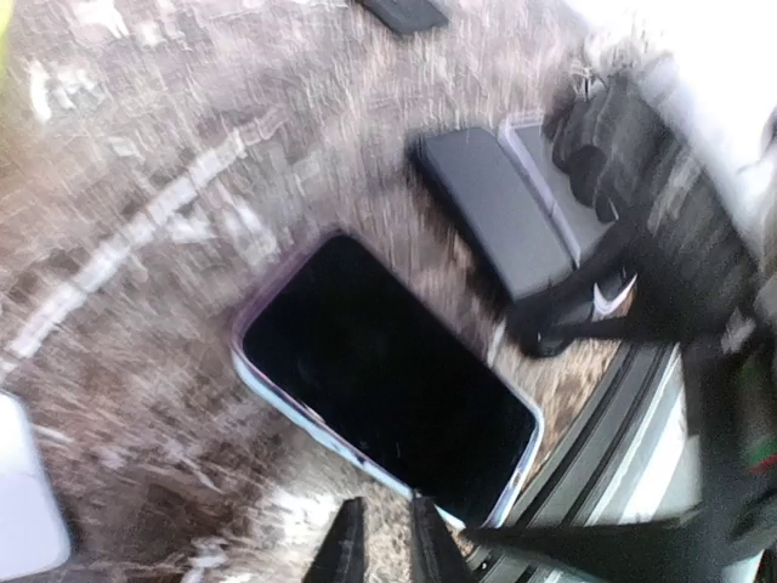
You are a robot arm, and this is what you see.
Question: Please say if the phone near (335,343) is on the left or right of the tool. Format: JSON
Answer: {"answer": "left"}

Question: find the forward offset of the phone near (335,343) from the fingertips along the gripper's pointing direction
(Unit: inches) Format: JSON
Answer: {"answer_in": 3.2}

